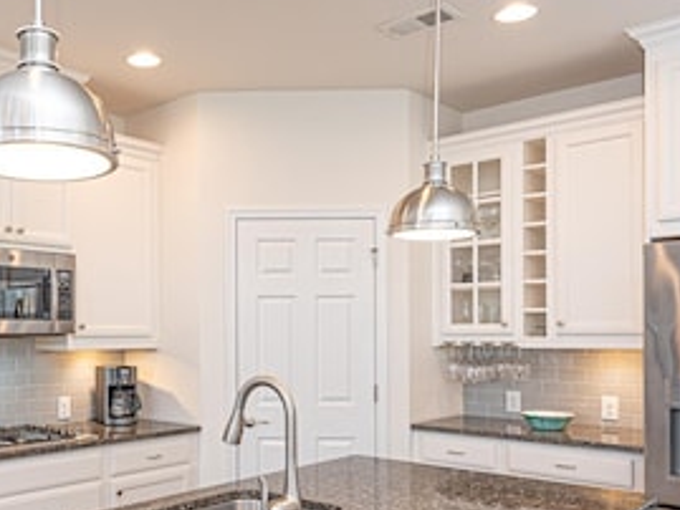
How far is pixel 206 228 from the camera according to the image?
13.2 ft

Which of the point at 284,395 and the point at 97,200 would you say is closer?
the point at 284,395

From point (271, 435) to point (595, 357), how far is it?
1747 millimetres

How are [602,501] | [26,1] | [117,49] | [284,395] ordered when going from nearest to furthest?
[284,395] < [602,501] < [26,1] < [117,49]

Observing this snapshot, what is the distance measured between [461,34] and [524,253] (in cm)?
121

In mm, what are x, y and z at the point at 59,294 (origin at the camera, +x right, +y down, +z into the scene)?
(-1362, 186, 3506)

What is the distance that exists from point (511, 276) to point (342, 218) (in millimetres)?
924

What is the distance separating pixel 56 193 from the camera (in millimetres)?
3581

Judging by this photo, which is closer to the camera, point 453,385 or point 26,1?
point 26,1

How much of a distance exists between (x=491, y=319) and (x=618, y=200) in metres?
0.84

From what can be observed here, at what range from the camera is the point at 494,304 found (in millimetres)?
4268

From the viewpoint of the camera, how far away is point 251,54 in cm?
360

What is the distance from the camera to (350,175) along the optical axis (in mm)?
4161

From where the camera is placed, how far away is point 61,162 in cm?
154

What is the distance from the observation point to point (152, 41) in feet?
11.0

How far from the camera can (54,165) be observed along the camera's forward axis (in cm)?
154

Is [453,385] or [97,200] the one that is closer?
[97,200]

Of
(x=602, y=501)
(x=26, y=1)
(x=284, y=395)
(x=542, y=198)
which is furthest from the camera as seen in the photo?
(x=542, y=198)

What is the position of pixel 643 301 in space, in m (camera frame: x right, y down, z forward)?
(1.27, 0.22, 3.59)

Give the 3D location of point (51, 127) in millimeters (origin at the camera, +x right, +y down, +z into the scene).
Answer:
(-491, -218, 1253)

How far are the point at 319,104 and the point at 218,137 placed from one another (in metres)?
0.56

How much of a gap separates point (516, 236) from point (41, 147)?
320 centimetres

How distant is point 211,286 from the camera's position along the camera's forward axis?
400 centimetres
